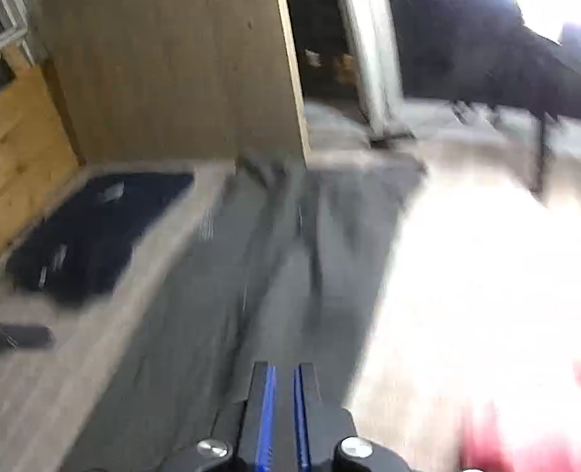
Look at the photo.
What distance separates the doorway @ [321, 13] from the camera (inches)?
19.3 in.
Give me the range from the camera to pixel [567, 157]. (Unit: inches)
Pixel [567, 157] sits about 17.7 in away.
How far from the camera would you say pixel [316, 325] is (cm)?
34.1 cm from the camera.
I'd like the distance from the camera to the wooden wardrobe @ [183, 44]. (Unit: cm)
Around 49.5 cm.
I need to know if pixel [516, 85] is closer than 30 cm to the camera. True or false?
false
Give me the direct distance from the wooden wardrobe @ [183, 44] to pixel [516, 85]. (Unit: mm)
Best guess: 476 mm.
